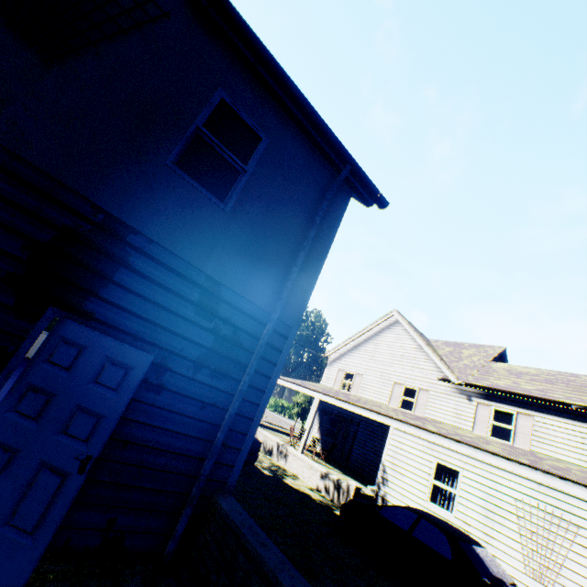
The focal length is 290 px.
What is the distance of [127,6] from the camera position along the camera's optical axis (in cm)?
370

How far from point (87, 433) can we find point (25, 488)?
0.65 metres

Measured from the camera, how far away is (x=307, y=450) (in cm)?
1883

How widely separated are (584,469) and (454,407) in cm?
541

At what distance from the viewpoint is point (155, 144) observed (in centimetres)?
386

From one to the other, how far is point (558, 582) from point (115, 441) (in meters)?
11.9

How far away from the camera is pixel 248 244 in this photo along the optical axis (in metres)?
4.68

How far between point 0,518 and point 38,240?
2642mm

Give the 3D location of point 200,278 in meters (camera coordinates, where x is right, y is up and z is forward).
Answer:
(-1.33, 0.22, 4.19)

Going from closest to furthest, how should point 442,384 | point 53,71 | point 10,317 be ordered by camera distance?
point 10,317, point 53,71, point 442,384

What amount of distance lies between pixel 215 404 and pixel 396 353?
1852 cm

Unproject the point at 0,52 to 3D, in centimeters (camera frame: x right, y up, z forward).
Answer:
(-297, 244, 297)

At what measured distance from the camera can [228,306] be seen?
175 inches

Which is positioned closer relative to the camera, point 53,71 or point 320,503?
point 53,71

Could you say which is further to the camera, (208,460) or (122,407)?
(208,460)

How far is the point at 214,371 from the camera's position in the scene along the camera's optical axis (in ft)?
14.1

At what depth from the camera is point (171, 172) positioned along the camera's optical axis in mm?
3975

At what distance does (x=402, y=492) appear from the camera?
38.0ft

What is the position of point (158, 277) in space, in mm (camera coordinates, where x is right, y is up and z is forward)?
(-1773, 210, 3846)

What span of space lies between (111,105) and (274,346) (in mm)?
3942

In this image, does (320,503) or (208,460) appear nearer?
(208,460)

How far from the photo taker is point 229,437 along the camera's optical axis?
14.5ft

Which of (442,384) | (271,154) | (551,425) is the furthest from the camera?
(442,384)
